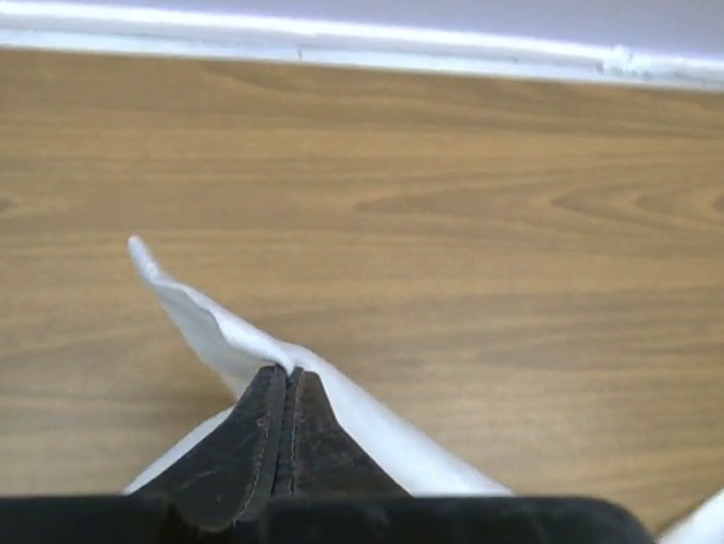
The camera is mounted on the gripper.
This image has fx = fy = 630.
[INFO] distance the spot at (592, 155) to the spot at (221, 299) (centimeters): 20
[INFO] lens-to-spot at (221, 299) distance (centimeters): 27
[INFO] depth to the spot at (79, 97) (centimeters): 27
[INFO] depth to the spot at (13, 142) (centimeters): 26
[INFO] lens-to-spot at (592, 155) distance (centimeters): 33
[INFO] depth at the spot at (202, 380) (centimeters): 26
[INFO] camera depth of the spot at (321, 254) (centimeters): 28
